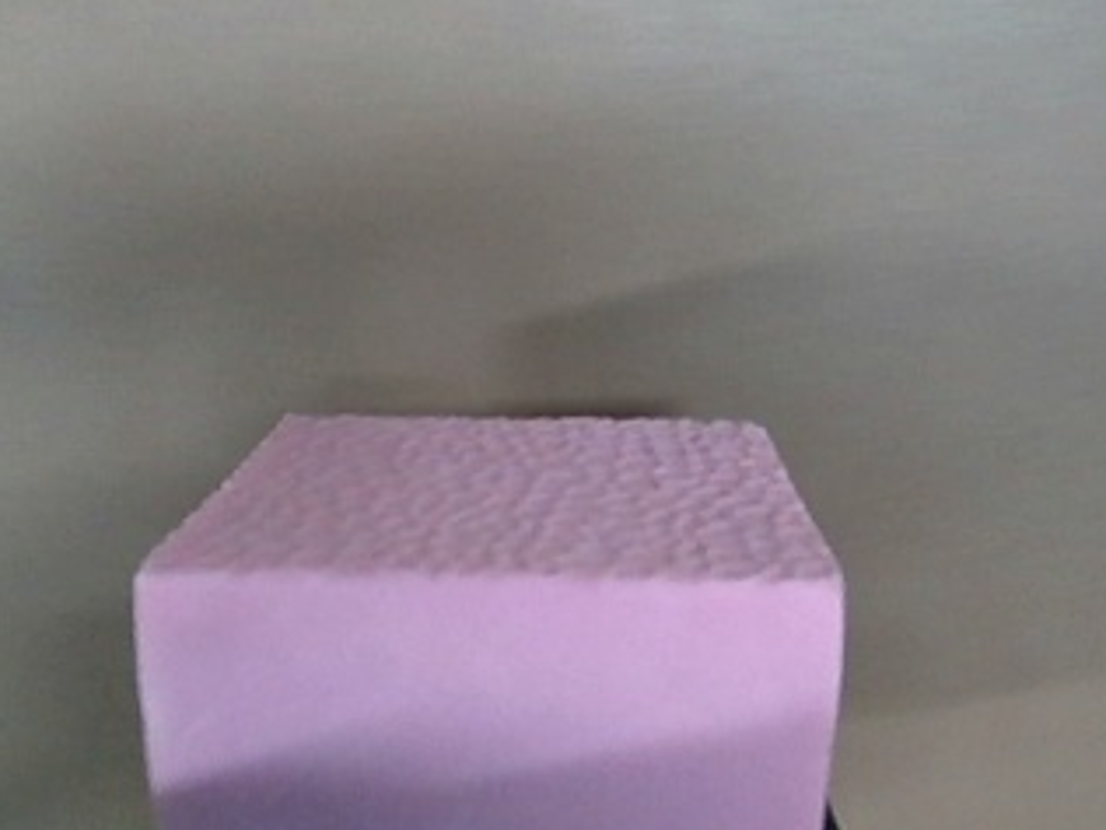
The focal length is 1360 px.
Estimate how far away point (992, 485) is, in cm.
20.4
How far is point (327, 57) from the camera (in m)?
0.192
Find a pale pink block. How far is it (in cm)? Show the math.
Pixel: (495, 677)
Opposite edges: (152, 779), (824, 779)
Size in the image = 824 - 152 = 672 px
Real size ≈ 5.8 cm
Distance from the camera = focal length · real size / size in the image = 1360 · 5.8 / 672 = 11.7 cm
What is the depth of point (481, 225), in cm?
19.7
